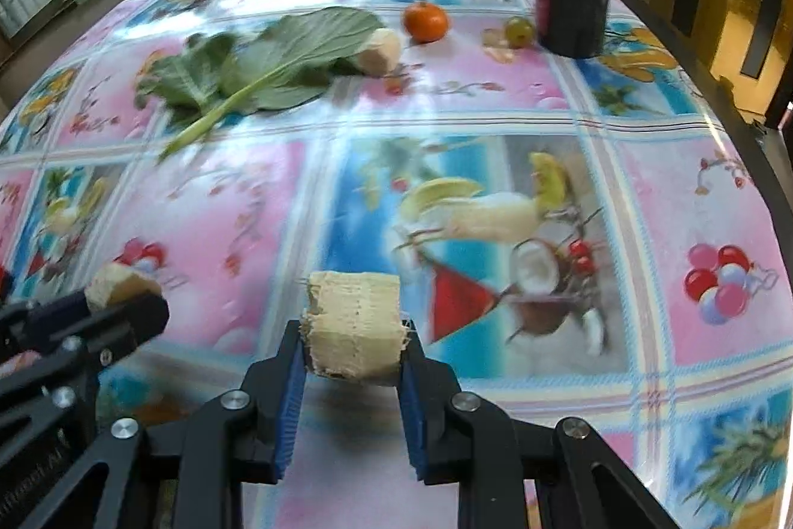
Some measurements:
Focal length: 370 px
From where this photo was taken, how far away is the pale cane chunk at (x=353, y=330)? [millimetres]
The camera is 96 millimetres from the pale cane chunk at (x=353, y=330).
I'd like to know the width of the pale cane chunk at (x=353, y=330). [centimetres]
Looks like 2.9 centimetres.
